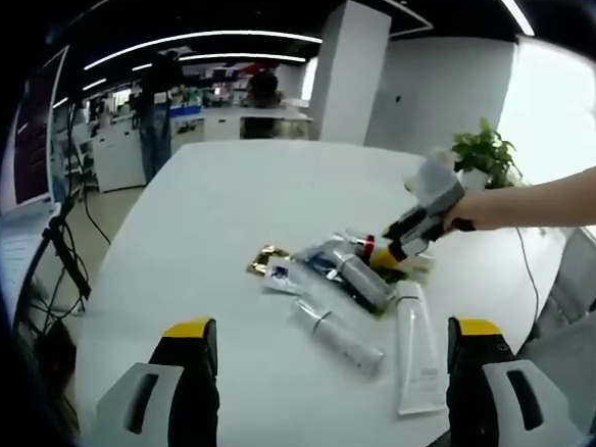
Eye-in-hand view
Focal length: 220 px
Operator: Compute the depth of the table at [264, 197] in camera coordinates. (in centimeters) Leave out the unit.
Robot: 50.1
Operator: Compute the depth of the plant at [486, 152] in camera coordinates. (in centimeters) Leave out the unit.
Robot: 67.6
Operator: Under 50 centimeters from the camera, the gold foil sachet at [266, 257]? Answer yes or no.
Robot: yes
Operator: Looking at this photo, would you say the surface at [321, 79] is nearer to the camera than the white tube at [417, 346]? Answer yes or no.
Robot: no
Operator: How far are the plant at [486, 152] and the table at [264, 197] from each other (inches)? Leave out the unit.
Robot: 39.1
